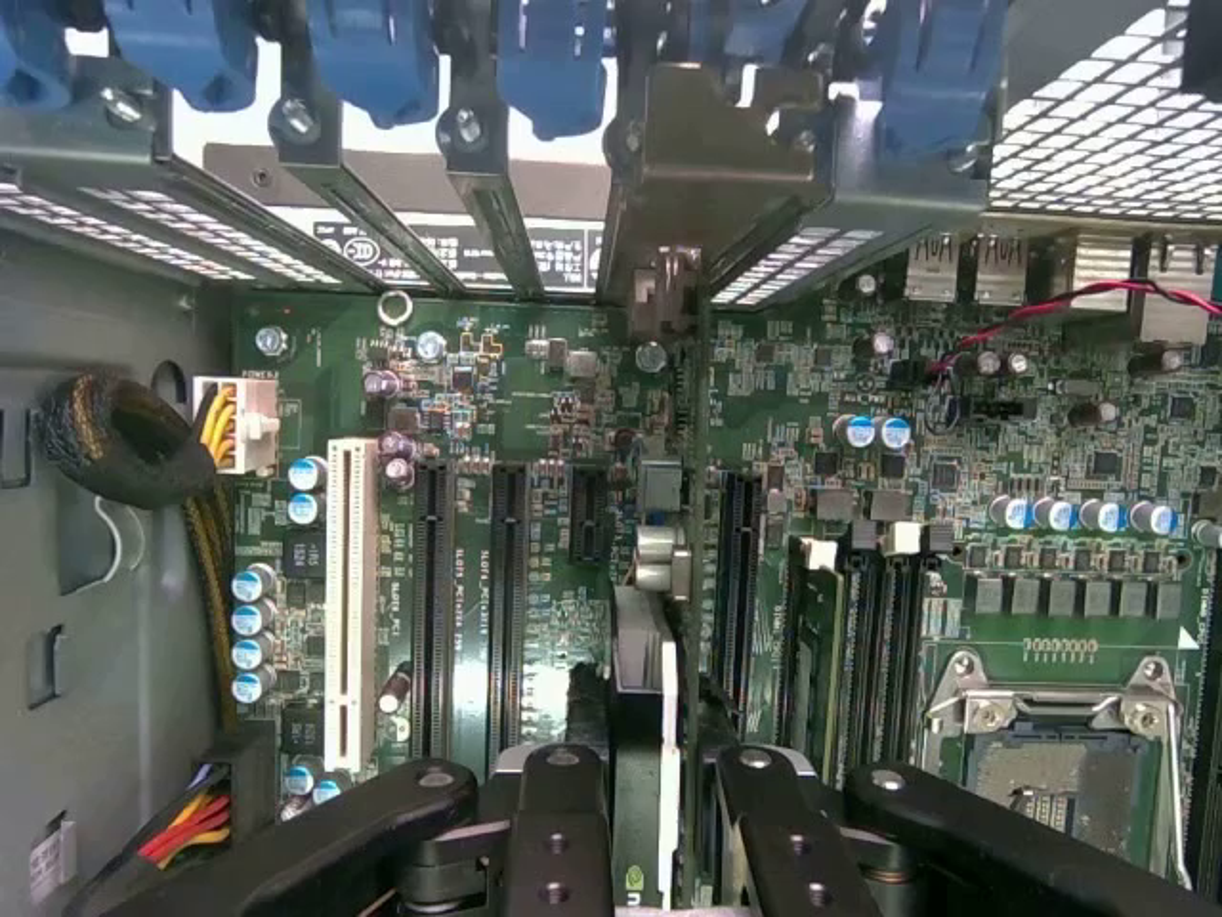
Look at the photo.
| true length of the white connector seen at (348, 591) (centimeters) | 8.7 |
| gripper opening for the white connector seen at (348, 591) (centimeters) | 1.3 |
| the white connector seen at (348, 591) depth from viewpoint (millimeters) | 193 |
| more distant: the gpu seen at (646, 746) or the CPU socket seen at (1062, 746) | CPU socket |
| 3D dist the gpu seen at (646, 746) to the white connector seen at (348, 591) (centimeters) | 10.0 |
